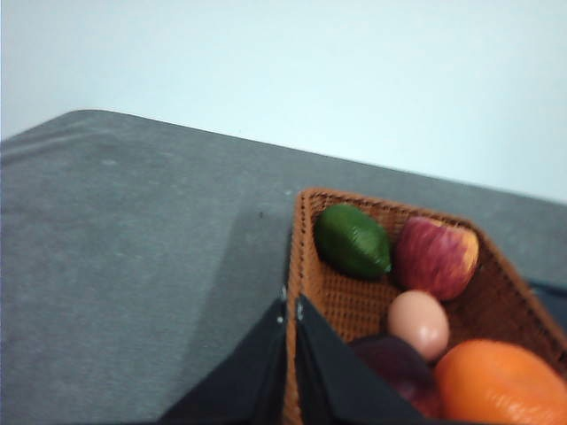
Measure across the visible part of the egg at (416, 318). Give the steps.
Real span ~ 4.8 cm
Opposite edges: (392, 301), (447, 341)
Span in pixels = sqrt((447 - 392)**2 + (341 - 301)**2) = 68 px
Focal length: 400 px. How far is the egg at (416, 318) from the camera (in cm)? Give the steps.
Distance = focal length * real span / span in pixels = 400 * 4.8 / 68 = 28.2 cm
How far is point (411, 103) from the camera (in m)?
0.693
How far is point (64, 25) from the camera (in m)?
0.652
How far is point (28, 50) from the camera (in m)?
0.671
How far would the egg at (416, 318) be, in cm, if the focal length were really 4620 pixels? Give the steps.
Distance = focal length * real span / span in pixels = 4620 * 4.8 / 68 = 326.1 cm
